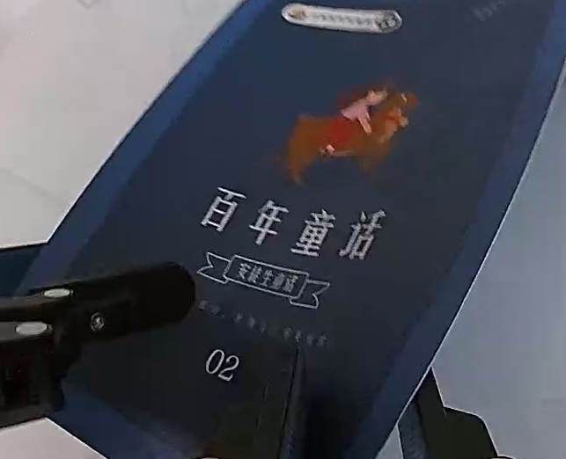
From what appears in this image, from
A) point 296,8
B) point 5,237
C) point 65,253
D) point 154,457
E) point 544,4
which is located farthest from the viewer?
point 5,237

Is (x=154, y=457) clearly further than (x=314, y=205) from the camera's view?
No

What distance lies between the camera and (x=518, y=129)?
15.4 centimetres

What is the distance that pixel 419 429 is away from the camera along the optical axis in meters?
0.097

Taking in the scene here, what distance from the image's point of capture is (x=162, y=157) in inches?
8.70

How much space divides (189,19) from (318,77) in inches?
5.95

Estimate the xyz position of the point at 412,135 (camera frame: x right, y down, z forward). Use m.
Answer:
(0.042, -0.031, 0.174)

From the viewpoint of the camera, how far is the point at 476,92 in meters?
0.169

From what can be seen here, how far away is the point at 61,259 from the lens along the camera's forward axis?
20.1cm

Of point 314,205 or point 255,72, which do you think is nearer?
point 314,205

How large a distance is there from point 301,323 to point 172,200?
7.9cm

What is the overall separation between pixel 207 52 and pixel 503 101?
0.145 m

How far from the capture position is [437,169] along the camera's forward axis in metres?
0.162

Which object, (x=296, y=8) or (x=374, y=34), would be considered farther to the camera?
(x=296, y=8)

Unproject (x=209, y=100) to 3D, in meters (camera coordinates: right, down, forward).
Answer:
(-0.032, -0.056, 0.231)

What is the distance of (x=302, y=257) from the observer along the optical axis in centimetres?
16.9

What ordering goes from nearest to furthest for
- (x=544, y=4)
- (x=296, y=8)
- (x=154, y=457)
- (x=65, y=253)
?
(x=154, y=457)
(x=544, y=4)
(x=65, y=253)
(x=296, y=8)

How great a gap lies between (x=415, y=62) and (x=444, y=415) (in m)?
0.136

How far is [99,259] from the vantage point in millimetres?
199

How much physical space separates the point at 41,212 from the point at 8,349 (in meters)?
0.247

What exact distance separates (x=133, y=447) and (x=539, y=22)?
19.7cm

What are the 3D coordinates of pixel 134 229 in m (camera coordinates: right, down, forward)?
(-0.057, 0.000, 0.203)

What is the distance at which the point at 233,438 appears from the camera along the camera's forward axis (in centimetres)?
9.7
